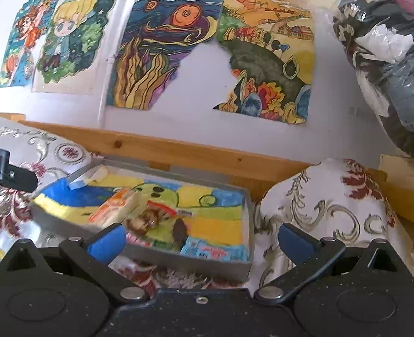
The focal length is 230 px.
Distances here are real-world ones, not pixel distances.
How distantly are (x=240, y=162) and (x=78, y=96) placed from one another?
489mm

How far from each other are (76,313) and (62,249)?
37 millimetres

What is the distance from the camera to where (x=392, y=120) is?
1.113 feet

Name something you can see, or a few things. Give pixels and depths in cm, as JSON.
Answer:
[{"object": "orange-and-white packet", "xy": [116, 206], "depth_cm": 35.4}, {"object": "shallow grey tray", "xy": [199, 261], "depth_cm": 27.4}]

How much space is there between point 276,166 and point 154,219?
0.951ft

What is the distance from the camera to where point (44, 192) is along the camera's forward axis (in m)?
0.337

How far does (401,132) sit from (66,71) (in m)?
0.854

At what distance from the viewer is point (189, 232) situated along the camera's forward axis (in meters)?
0.369

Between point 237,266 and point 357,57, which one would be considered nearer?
point 237,266

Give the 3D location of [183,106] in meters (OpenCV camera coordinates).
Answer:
(-0.059, -0.155, 0.576)

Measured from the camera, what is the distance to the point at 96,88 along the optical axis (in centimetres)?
57.9

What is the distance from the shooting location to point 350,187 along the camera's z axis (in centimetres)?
32.5

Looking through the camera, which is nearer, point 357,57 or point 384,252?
point 384,252

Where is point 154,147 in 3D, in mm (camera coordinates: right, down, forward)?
(-118, -48, 526)

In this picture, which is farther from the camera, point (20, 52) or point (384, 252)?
point (20, 52)

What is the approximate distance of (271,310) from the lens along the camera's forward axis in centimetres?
4.9

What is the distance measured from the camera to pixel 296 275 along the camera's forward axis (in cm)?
6.3

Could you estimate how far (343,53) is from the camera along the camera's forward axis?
51.9 cm
